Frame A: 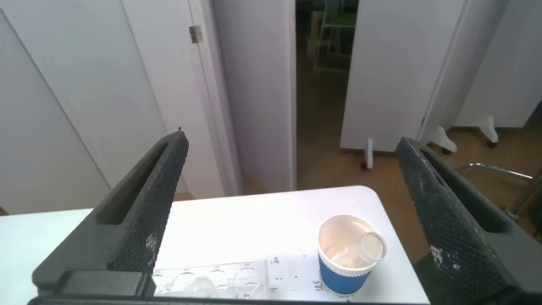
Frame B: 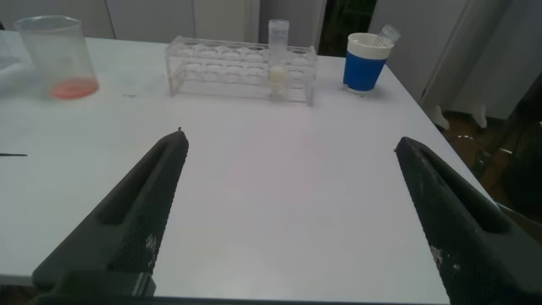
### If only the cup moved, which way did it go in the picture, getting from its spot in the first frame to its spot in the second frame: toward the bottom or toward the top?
Toward the top.

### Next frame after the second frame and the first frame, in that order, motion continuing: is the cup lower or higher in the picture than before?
Lower.

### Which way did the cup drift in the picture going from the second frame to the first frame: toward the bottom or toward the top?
Toward the bottom.

